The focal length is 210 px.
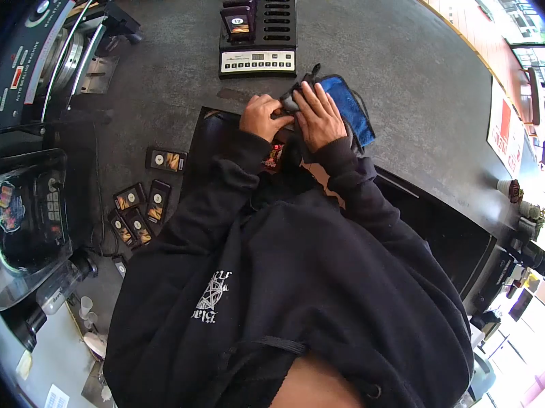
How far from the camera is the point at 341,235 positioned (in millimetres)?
242

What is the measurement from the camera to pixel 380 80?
0.351 metres

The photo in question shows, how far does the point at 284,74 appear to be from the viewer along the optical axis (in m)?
0.348

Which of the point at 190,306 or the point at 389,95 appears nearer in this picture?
the point at 190,306

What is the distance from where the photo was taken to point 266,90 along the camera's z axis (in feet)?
1.183

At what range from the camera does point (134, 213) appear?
41.2 cm

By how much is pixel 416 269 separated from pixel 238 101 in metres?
0.411

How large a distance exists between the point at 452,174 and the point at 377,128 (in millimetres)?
281

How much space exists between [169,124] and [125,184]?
174 mm

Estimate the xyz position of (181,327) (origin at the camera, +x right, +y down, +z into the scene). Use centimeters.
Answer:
(-9.0, 11.8, 16.2)

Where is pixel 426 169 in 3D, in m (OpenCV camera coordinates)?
(0.377, -0.090, 0.411)

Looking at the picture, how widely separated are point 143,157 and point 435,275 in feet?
1.879

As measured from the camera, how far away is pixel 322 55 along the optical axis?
33.9 centimetres

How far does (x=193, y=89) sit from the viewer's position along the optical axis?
0.355m

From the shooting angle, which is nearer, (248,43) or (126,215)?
(248,43)

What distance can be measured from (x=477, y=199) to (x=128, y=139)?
3.308ft

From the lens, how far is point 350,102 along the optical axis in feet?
1.172

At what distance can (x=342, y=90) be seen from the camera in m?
0.354

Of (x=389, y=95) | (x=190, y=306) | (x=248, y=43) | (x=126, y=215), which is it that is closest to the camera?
(x=190, y=306)

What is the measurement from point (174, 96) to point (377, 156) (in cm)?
44.9

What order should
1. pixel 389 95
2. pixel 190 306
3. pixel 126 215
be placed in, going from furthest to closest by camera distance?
1. pixel 126 215
2. pixel 389 95
3. pixel 190 306

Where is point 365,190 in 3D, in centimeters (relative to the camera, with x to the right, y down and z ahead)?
(15.8, -2.4, 33.3)
